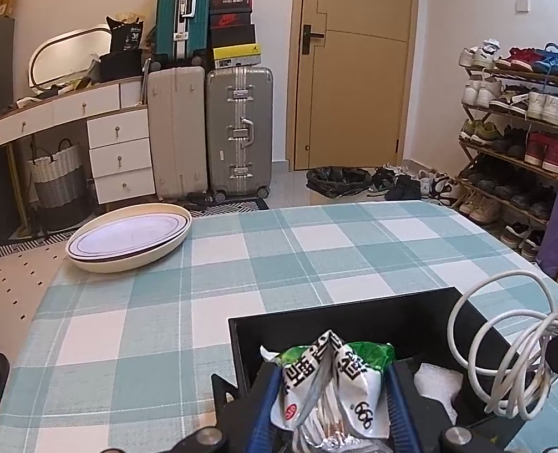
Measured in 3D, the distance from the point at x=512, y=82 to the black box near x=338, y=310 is 1.71 m.
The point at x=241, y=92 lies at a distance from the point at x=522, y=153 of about 1.39 m.
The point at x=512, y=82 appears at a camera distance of 1.29 m.
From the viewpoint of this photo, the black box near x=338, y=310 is 0.23 m away.
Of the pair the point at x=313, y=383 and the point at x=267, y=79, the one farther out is the point at x=267, y=79.
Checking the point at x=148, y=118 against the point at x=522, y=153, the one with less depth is the point at x=522, y=153.
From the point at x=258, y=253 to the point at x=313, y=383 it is 0.35 m.
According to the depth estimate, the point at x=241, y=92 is 1.67 m from the camera.
